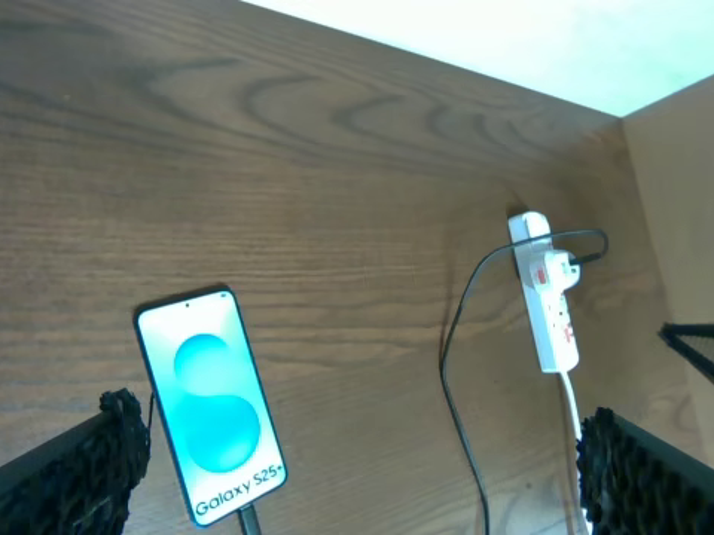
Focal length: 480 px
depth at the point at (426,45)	22.9 in
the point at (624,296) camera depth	30.6 in
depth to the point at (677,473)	2.8 in
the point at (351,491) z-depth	16.3 in
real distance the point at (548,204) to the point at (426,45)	11.3 in
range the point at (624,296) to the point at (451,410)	17.7 in
